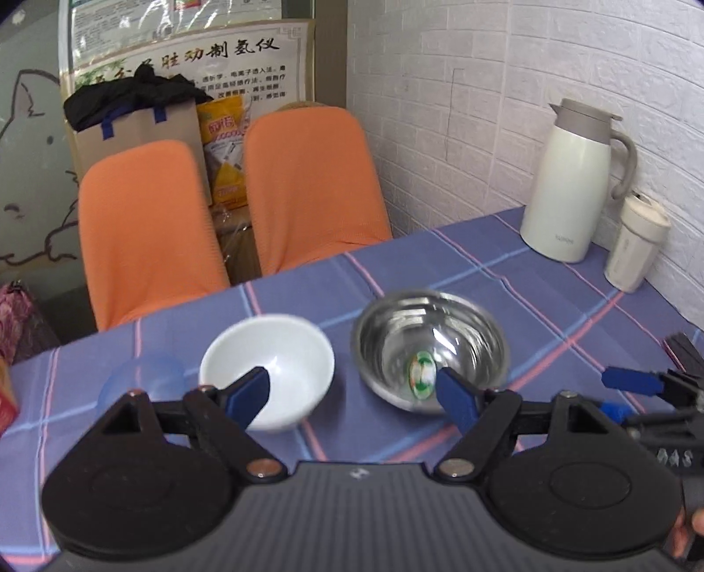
(1) depth from camera for the steel bowl at x=431, y=335
(Unit: mm) Leave out the unit.
Solution: 315
(2) Guess how far the blue checked cloth at x=550, y=273 is from the lens. (Unit: mm) Leave out the unit.
Solution: 440
(3) How far is the white bowl at x=281, y=352 from me, looking through this camera? (Unit: mm) Leave out the unit.
Solution: 301
(4) I need the actual distance from the pale blue bowl at x=145, y=373 to the blue checked cloth at x=550, y=273, not the on-screen one. (Unit: mm) Leave out the unit.
Solution: 550
(5) Which is closer to the camera if you compare the surface at x=363, y=521 and the surface at x=603, y=346?
Solution: surface at x=363, y=521
(6) Work out whether the surface at x=434, y=438 or the surface at x=387, y=284 is the more distant one.
Solution: surface at x=387, y=284
